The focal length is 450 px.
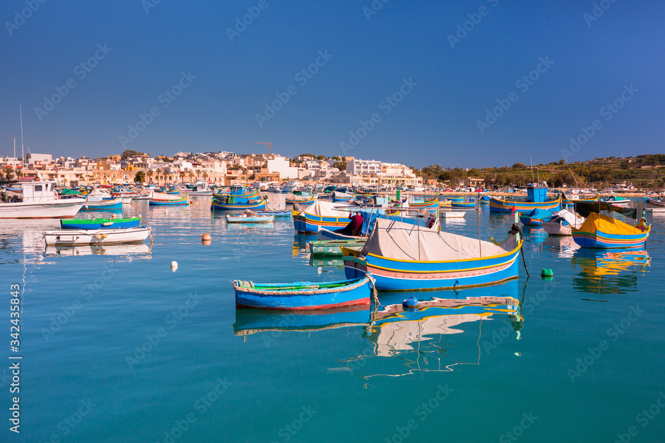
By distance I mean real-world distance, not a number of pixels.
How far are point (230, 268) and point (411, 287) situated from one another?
10.1m

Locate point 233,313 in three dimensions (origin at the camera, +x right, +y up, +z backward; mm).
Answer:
(-3351, -3093, -15016)

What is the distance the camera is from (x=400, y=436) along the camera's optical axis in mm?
7977

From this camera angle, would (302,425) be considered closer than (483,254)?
Yes

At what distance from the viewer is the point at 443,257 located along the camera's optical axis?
1788 cm

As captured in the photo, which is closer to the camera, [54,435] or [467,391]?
[54,435]

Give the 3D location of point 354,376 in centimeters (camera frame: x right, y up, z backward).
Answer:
(51, -354, -1017)

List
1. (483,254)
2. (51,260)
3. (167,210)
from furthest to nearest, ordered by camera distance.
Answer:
(167,210)
(51,260)
(483,254)

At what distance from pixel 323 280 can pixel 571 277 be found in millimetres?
12195

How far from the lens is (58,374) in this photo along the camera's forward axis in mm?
10141

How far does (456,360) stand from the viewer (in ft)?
36.4

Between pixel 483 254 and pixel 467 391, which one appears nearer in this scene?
pixel 467 391

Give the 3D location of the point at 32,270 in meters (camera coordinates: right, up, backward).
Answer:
(-14.84, -2.44, -22.06)

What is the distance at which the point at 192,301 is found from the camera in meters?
16.4

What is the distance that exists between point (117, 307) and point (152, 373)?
20.9 ft

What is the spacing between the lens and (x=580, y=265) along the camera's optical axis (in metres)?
25.3

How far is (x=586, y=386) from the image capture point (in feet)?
32.2

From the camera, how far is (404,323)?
14.3 meters

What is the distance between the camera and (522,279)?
21266 mm

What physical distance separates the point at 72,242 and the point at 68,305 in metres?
16.6

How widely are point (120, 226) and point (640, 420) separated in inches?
1366

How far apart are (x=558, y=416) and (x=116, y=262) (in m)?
22.8

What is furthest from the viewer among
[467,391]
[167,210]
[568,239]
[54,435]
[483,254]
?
[167,210]
